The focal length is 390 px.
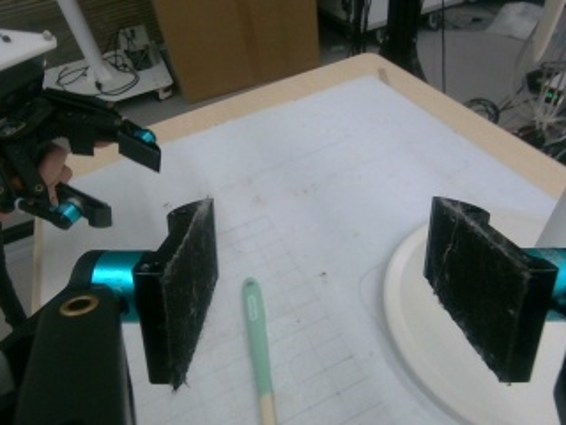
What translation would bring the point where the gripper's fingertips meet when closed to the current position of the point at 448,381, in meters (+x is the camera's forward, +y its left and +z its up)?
(0.154, -0.106, -0.112)

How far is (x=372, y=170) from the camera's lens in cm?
44.8

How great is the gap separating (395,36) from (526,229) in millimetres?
1172

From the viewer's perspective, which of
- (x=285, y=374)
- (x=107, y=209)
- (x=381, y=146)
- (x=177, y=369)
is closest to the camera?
(x=177, y=369)

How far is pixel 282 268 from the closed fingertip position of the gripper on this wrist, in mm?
258

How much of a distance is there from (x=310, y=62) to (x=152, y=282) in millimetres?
2081

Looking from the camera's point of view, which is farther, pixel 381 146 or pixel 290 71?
pixel 290 71

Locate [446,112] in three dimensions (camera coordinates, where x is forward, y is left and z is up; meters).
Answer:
(0.534, -0.228, 0.140)

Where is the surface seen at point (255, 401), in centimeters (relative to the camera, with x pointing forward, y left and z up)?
(28.6, 2.0, -14.0)

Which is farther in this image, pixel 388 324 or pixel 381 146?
pixel 381 146

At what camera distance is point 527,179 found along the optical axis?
1.335ft

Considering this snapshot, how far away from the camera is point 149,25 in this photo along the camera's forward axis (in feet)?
7.418

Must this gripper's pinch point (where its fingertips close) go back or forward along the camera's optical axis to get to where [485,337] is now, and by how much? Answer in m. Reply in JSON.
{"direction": "back", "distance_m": 0.034}

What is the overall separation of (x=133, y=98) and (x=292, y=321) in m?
1.974

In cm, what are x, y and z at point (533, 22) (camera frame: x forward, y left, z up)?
(201.6, -132.6, 100.9)

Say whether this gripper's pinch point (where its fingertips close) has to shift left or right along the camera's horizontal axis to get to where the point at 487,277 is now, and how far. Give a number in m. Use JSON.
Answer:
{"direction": "right", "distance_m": 0.032}

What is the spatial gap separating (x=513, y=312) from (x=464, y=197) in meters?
0.363

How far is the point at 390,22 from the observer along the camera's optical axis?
131.3cm

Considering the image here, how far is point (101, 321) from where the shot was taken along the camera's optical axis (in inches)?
2.30

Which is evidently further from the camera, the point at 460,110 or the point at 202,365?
the point at 460,110

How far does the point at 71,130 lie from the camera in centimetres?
30.5

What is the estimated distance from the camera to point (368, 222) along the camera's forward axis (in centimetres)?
39.2

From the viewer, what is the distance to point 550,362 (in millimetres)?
266

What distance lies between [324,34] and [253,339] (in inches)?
89.88

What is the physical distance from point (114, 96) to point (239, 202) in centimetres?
170.8

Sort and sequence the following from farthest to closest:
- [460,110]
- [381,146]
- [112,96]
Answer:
[112,96]
[460,110]
[381,146]

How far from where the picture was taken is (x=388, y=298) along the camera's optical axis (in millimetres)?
318
